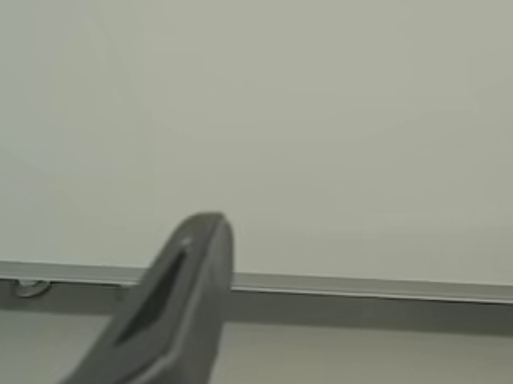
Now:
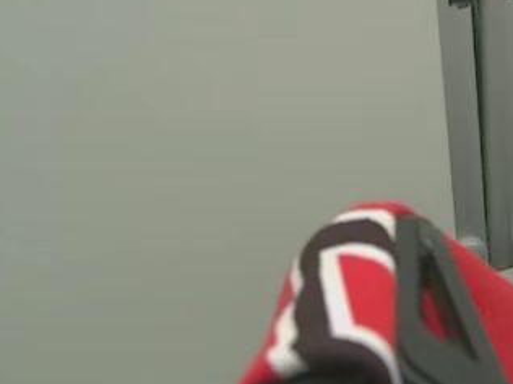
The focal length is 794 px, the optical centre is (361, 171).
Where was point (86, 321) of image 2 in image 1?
[312, 120]
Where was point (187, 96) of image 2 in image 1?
out of view
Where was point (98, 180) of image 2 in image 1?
out of view
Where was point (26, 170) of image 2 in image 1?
out of view
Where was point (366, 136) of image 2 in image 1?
out of view
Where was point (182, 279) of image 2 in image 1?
[436, 98]
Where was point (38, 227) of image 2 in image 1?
out of view
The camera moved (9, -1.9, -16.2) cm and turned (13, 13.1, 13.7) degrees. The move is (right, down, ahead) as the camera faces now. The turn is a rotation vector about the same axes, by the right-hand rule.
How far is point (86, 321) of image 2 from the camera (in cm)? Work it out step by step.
Match in image 1: (312, 120)
Lens distortion: small
Corrected for the turn = (312, 120) rotated by (-13, -13.1, -13.7) degrees = (134, 339)
Disparity in x = 134 - 86 = 48 px
Pixels from centre = 134 - 361 = -227 px
Depth = (focal length * move right - pixels from centre * move ahead) / disparity = (794 * 9 - (-227) * (-16.2)) / 48 = (7146 - 3677.4) / 48 = 3468.6 / 48 = 72.3 cm
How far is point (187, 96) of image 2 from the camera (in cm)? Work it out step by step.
Match in image 1: out of view, so can't triangulate
Depth by eye: about 67.0 cm
